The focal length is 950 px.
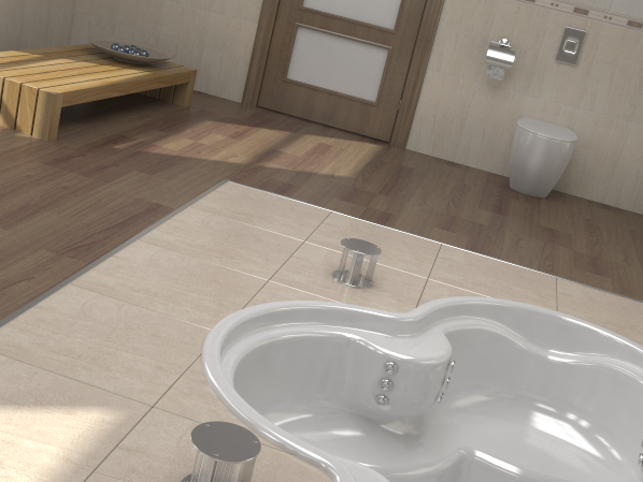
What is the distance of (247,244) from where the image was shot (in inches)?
140

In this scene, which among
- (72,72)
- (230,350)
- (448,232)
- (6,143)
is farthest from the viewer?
(72,72)

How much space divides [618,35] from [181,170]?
8.77 feet

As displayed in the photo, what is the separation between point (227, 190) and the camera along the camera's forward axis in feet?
13.5

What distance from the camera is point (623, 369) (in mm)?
3415

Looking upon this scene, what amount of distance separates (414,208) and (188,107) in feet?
5.40

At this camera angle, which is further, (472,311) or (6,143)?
(6,143)

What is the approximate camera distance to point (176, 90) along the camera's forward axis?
5.47m

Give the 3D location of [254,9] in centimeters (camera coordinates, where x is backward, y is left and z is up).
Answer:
(-576, 41, 142)

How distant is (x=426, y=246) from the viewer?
13.2ft

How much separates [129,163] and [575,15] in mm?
2736

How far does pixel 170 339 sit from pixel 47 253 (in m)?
0.62

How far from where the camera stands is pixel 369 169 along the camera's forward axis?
5.09 meters

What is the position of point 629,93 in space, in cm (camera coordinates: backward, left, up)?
(-540, -175, 84)

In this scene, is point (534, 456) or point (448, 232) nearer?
point (534, 456)

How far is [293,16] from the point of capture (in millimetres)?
5735

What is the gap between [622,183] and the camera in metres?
5.54

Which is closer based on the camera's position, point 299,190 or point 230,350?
point 230,350

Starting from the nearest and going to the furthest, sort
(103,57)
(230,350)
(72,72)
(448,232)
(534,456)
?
(230,350) < (534,456) < (448,232) < (72,72) < (103,57)

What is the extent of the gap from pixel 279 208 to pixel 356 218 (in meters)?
0.36

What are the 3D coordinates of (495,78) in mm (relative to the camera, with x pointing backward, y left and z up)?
(-5547, -1016, 950)

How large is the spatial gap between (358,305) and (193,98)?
2882 millimetres

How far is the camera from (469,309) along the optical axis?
3489 millimetres
